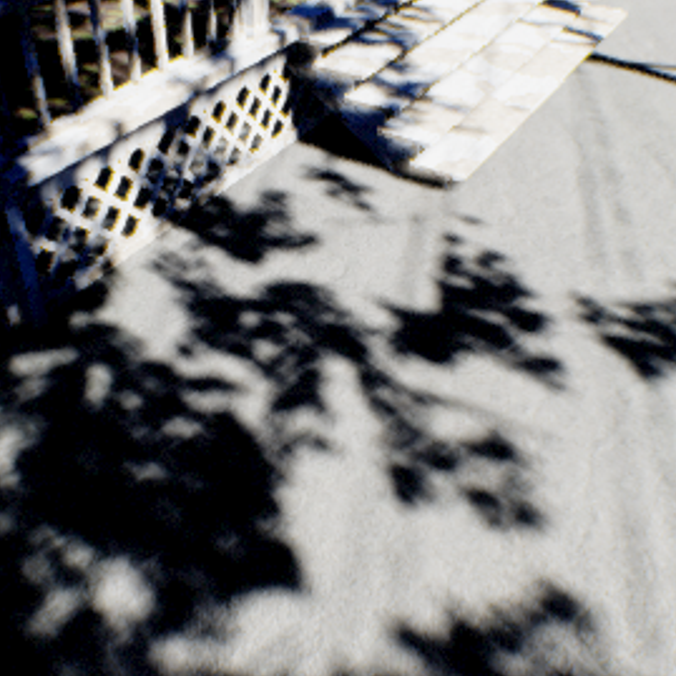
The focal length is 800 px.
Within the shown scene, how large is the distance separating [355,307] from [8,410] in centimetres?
216

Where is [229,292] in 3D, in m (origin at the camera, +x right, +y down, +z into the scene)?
(-0.72, -0.30, 5.22)

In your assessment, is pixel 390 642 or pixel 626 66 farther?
pixel 626 66

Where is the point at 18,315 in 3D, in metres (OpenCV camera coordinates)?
(-1.97, -0.14, 4.83)

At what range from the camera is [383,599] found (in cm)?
355

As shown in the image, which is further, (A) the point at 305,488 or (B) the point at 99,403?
(B) the point at 99,403

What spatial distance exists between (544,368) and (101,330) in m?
2.66

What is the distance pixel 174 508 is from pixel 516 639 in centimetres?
164

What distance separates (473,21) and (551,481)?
16.8 ft

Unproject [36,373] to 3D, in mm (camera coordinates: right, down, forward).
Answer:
(-1758, 201, 4578)

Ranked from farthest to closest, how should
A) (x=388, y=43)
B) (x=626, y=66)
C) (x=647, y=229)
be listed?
(x=626, y=66)
(x=388, y=43)
(x=647, y=229)

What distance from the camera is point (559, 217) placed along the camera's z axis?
6.02 metres

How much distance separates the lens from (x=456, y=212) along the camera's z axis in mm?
6053

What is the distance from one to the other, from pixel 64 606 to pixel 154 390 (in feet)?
4.46

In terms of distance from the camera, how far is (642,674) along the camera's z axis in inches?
132

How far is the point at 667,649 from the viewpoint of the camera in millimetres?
3432

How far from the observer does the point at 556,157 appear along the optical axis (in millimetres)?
6768

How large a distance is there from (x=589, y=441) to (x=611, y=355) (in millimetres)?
747

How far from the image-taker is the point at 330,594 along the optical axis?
3.56 meters

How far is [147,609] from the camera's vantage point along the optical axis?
3.46 meters

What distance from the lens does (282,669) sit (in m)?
3.29

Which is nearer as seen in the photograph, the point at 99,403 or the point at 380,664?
the point at 380,664

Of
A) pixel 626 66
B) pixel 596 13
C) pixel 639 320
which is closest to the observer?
pixel 639 320
